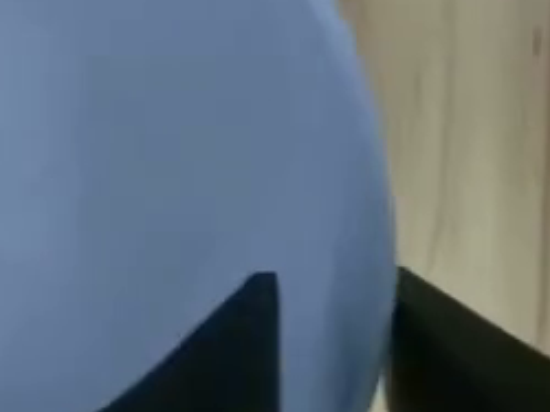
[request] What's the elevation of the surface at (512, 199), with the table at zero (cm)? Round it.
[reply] 0cm
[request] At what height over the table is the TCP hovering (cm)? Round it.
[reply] 6cm
